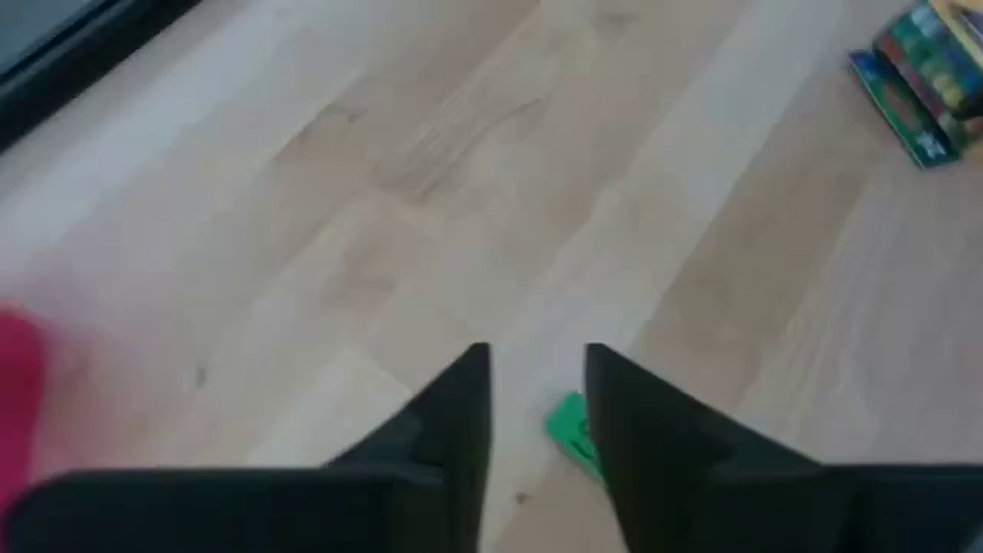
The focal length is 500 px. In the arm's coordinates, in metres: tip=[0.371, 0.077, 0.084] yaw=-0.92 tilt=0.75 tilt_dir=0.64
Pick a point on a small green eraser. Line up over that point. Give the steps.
Small green eraser: pixel (569, 429)
Spot straight below the gripper: (520, 422)
Error right in the picture ~ 0.018 m
Error up in the picture ~ -0.004 m
Picture right, in the arm's axes = (cos(yaw), sin(yaw)) = (cos(-0.92), sin(-0.92)) = (0.606, -0.796)
Picture up, in the arm's axes = (-sin(yaw), cos(yaw)) = (0.796, 0.606)
Move = error right * picture right + error up * picture up = 0.018 * (0.606, -0.796) + (-0.004) * (0.796, 0.606) = (0.008, -0.017) m
Target = tip + move = (0.371, 0.077) + (0.008, -0.017) = (0.379, 0.060) m
Length of the move = sqrt(0.008**2 + (-0.017)**2) = 0.019 m
Lined up to begin with (within 0.02 m)? 0.019 < 0.02, so yes
